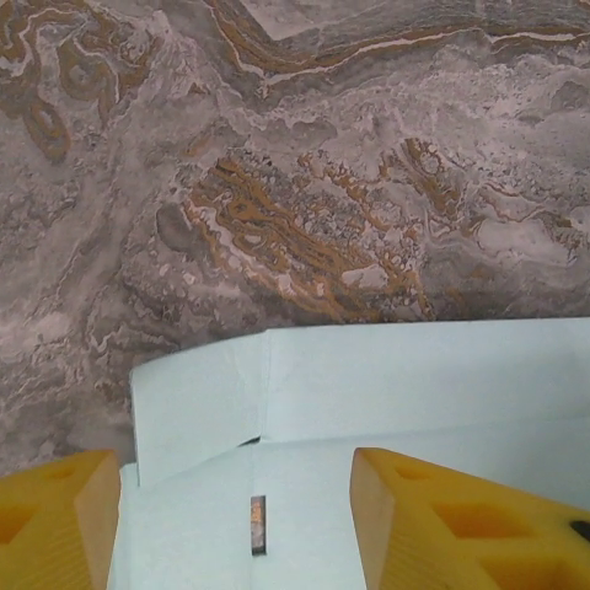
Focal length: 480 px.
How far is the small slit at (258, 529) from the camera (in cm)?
16.3
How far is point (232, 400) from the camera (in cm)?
15.1
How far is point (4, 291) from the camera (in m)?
0.142
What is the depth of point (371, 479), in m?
0.081
